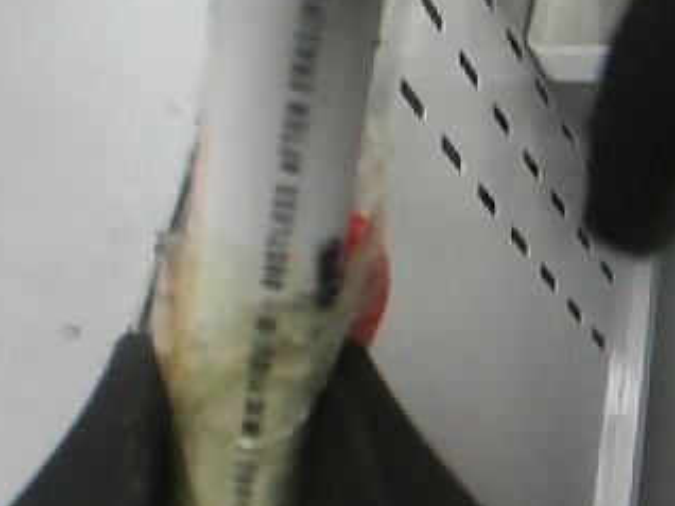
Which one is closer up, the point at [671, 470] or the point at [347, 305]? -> the point at [347, 305]
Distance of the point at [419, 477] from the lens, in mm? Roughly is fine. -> around 89 mm
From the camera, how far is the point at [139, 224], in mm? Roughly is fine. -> around 234 mm
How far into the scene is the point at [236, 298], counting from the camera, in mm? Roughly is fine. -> around 90 mm
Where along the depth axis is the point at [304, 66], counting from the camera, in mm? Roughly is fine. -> around 79 mm
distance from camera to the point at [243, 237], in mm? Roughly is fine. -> around 87 mm
